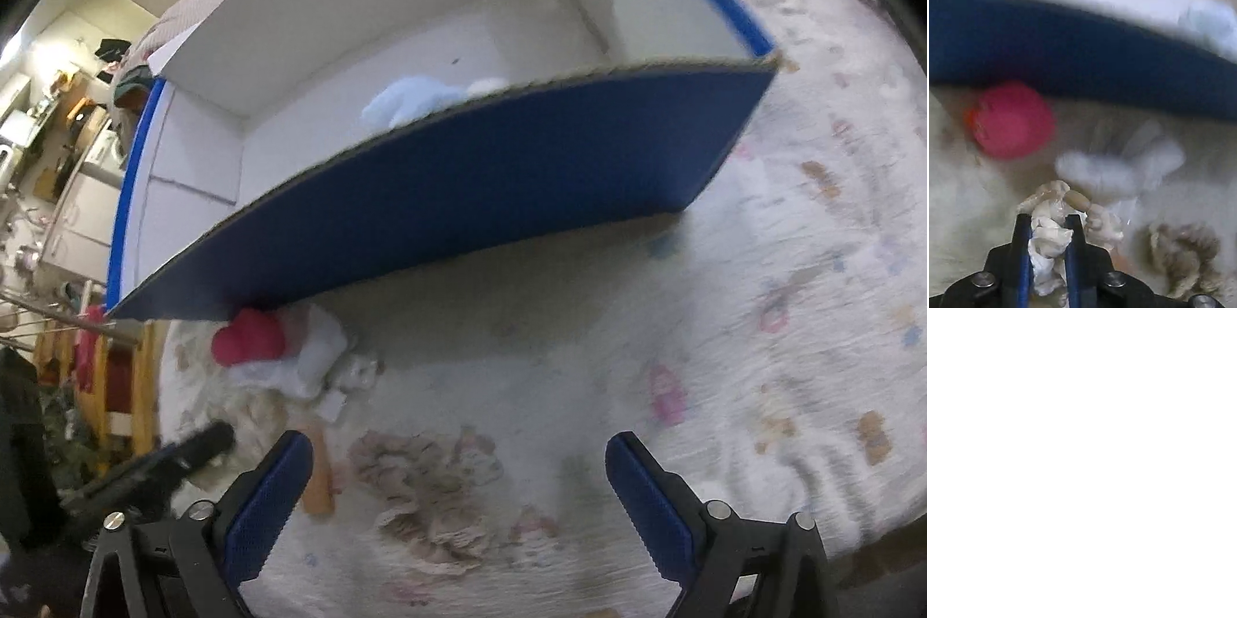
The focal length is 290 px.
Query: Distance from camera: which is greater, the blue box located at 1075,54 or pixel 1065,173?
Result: Pixel 1065,173.
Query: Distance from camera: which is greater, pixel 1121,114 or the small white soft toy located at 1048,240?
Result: Pixel 1121,114.
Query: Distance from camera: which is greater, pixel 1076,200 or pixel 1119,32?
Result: Pixel 1076,200.
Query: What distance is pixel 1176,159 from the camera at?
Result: ~0.180 meters.
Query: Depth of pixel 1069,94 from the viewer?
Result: ~0.186 meters.
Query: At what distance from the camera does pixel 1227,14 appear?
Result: ~0.197 meters.
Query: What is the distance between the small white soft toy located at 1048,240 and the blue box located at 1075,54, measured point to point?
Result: ~0.075 meters.
